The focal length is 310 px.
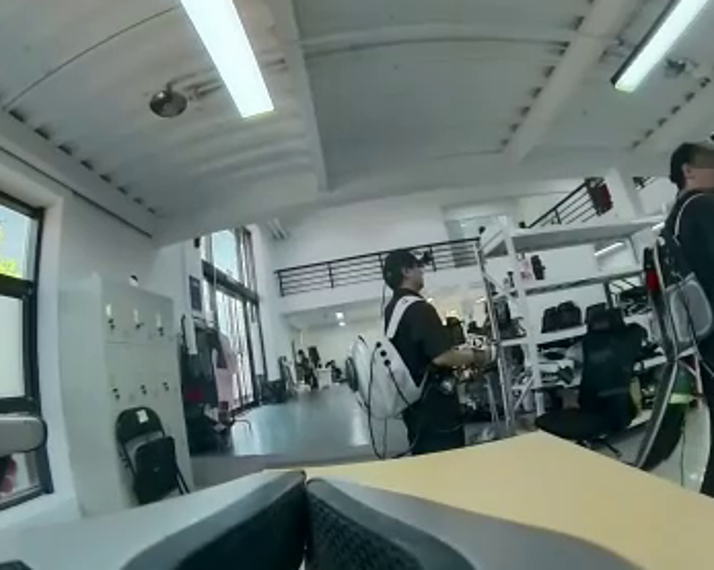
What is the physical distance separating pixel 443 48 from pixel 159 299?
2.655m

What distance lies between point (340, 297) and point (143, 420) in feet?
11.286

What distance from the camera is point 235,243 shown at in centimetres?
451.3

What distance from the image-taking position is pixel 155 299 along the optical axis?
2.090 metres

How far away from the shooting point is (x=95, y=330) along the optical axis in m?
1.465

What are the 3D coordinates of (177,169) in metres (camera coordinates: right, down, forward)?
(-1.447, -0.996, 2.279)

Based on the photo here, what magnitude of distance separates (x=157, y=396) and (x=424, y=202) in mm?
4785

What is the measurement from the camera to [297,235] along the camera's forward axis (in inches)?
200.19

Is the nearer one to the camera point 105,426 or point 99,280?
point 105,426

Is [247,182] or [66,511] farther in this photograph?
[247,182]

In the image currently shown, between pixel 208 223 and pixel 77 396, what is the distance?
194.0cm

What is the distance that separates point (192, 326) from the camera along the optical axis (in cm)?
288.5

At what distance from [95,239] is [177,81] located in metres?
1.431

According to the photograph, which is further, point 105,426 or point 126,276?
point 126,276

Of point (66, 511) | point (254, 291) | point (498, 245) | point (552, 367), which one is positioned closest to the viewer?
point (66, 511)

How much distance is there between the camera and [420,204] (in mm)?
5234

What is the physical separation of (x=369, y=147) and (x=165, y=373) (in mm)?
2493

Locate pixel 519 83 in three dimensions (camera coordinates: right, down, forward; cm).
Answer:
(123.2, -151.5, 206.8)

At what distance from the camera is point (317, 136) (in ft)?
6.916

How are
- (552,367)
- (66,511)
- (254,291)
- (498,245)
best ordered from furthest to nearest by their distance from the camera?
1. (254,291)
2. (498,245)
3. (552,367)
4. (66,511)

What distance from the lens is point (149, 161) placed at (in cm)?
206.3

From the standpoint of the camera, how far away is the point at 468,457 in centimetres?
85.7

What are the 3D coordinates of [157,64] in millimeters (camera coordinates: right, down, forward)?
(-1041, -1258, 1343)
